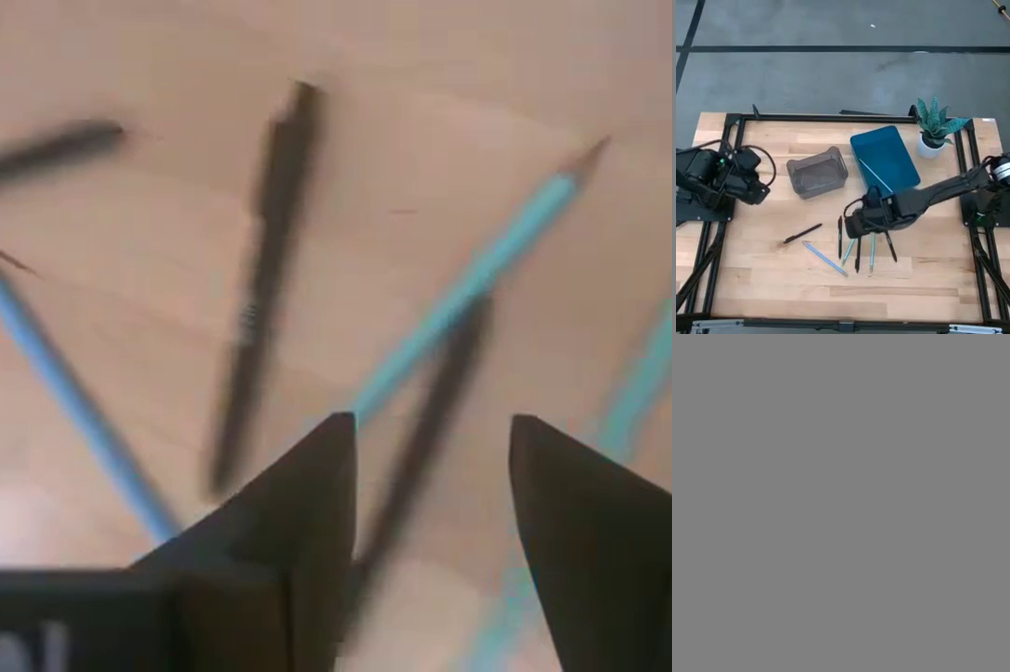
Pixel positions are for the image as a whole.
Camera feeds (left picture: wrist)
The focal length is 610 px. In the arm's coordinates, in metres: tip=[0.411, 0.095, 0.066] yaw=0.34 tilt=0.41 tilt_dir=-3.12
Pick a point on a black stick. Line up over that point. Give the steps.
Black stick: pixel (425, 433)
Going straight down, the gripper lands at: (516, 342)
Error right in the image: about -0.026 m
Error up in the image: about -0.032 m
Image right, in the arm's axes = (cos(yaw), sin(yaw)) = (cos(0.34), sin(0.34)) = (0.943, 0.333)
Image up, in the arm's axes = (-sin(yaw), cos(yaw)) = (-0.333, 0.943)
Move = error right * image right + error up * image up = -0.026 * (0.943, 0.333) + (-0.032) * (-0.333, 0.943) = (-0.014, -0.039) m
Target = tip + move = (0.411, 0.095) + (-0.014, -0.039) = (0.397, 0.056) m
Length of the move = sqrt((-0.014)^2 + (-0.039)^2) = 0.041 m
Lined up before moving (within 0.02 m)? 0.041 >= 0.02, so no
